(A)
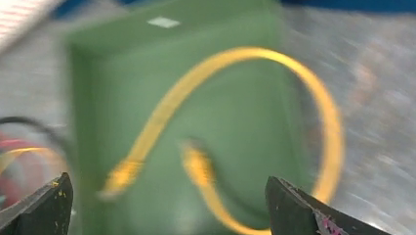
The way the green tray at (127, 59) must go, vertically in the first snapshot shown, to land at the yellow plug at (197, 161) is down.
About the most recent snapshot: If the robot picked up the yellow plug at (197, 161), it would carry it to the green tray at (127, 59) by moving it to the left in the frame.
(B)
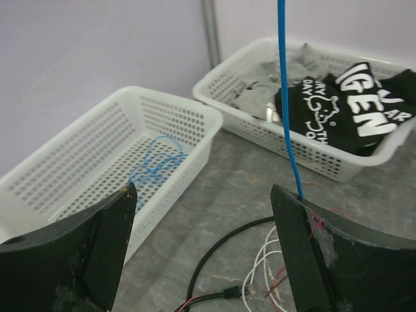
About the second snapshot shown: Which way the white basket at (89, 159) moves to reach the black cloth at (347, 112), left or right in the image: right.
